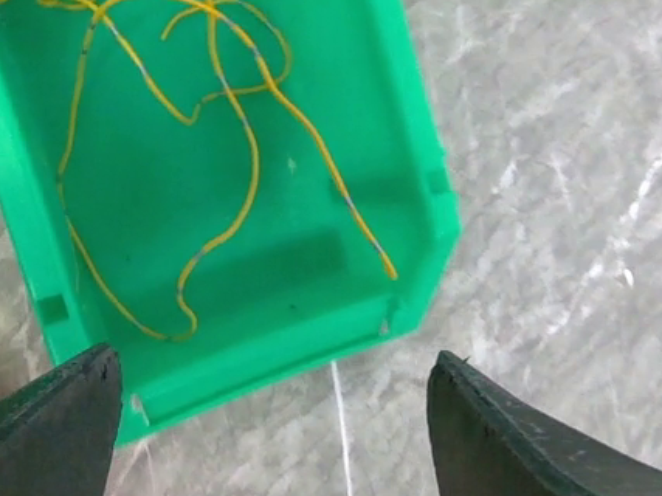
Point (x=348, y=182) appears at a camera distance of 9.9 inches.
The distance from the camera to the green plastic bin at (x=19, y=152) comes out to 6.5 inches.
The distance of point (x=220, y=355) from the green plastic bin at (x=19, y=152) is about 3.5 inches.
Looking through the camera, point (x=569, y=13) is about 12.2 inches away.
Of point (x=532, y=78) and point (x=397, y=112), the shallower in depth is point (x=397, y=112).
Seen from the camera, point (x=234, y=338) lies at a depth of 9.0 inches.
The picture puts point (x=194, y=90) at a depth of 9.9 inches.
